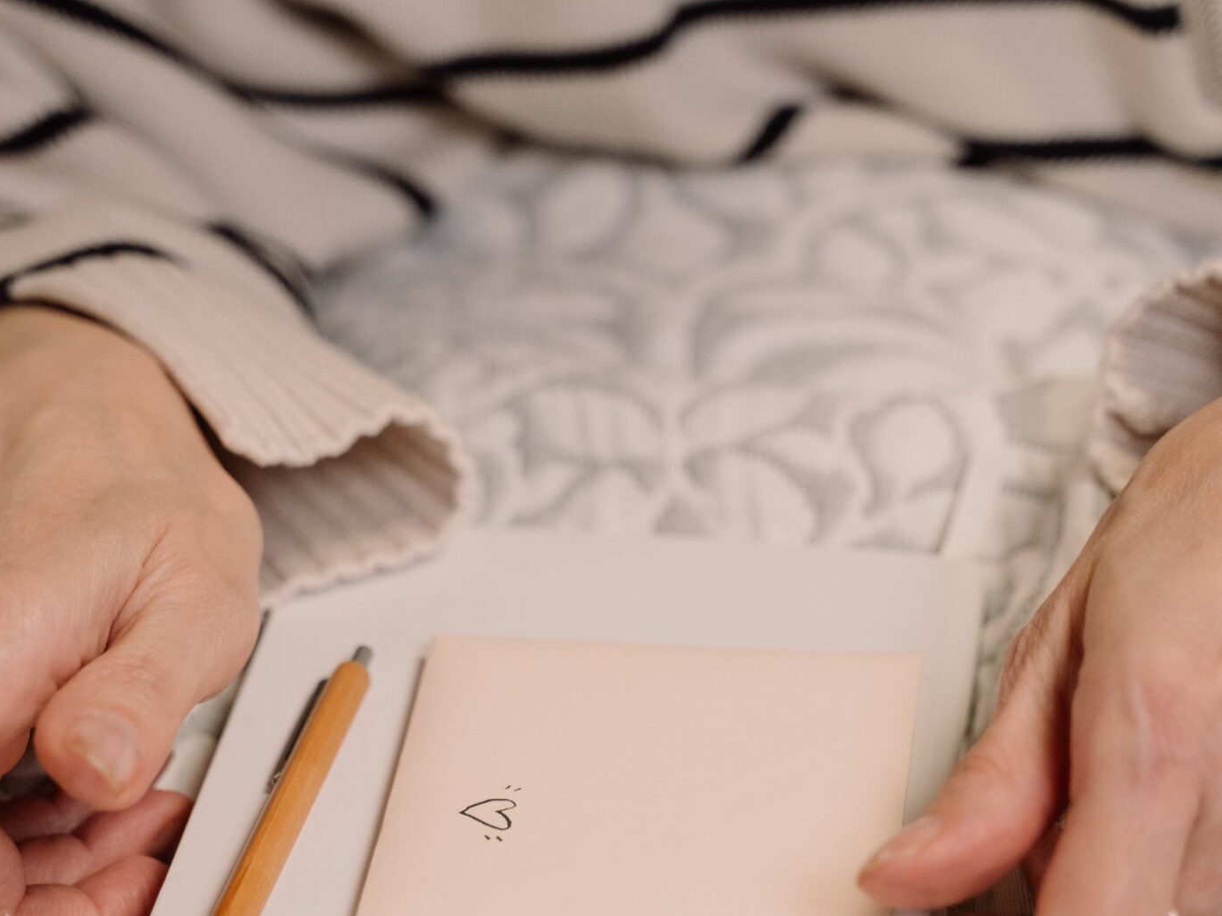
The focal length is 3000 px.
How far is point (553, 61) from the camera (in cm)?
84.5
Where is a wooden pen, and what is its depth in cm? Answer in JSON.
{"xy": [268, 844], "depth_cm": 63.5}
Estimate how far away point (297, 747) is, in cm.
65.9
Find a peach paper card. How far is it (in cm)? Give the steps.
Position in the image: (635, 854)
Edge pixels: (359, 904), (898, 804)
Size in pixels = sqrt((898 - 359)^2 + (904 - 804)^2) = 548 px
Actual size: about 11.4 cm
Distance from the camera = focal length * actual size / size in pixels = 3000 * 11.4 / 548 = 62.4 cm
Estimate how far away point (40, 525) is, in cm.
66.5
